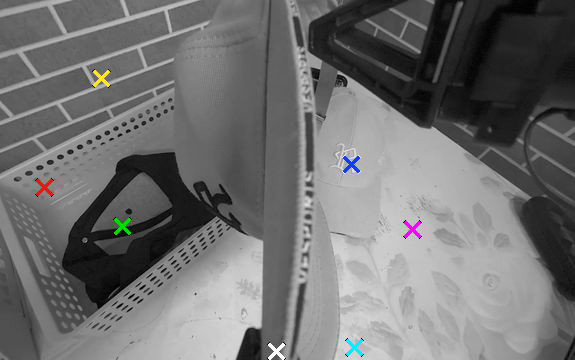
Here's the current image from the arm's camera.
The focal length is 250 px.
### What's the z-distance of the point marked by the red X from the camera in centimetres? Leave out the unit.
35.3

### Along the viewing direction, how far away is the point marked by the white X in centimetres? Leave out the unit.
6.1

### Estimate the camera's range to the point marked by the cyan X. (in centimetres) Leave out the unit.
33.6

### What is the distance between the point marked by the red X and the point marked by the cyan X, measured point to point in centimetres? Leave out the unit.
49.9

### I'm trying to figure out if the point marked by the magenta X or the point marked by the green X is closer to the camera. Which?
point marked by the green X

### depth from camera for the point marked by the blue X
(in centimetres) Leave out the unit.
40.4

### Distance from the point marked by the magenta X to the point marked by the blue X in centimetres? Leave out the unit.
15.6

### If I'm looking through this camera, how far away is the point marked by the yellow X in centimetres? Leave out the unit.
41.5

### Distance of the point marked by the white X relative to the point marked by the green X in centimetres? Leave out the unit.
38.8

